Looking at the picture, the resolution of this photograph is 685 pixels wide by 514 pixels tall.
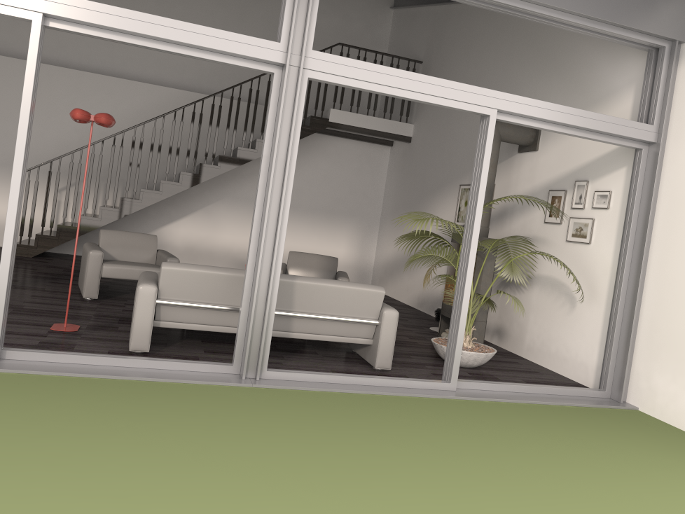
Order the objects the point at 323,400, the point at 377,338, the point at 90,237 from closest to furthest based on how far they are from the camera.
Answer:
the point at 323,400
the point at 377,338
the point at 90,237

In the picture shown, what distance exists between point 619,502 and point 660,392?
213cm

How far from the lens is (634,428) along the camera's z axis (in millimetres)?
4612

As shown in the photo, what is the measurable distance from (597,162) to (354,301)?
285 centimetres

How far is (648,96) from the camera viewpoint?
17.2ft

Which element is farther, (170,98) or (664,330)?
(170,98)

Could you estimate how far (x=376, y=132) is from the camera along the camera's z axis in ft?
34.3

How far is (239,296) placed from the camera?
15.9 feet

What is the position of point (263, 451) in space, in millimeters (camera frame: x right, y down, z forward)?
(-399, 981, 3180)

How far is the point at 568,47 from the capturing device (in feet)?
21.8

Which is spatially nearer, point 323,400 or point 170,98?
point 323,400

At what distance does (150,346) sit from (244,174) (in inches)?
248

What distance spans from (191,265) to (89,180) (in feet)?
17.8

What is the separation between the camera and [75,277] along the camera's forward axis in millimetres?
7885

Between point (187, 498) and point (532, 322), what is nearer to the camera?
point (187, 498)

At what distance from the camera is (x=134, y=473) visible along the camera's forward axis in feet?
8.95

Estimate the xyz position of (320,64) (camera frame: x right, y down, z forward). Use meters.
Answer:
(-0.15, -1.35, 4.30)

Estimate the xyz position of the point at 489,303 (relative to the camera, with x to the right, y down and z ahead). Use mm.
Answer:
(1485, 470, 6306)

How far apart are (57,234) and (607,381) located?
770 centimetres

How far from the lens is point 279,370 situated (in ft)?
14.8

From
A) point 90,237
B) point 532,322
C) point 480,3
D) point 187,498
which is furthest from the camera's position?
point 90,237

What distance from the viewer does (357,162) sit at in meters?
11.4

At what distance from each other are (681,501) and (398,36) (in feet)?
33.6
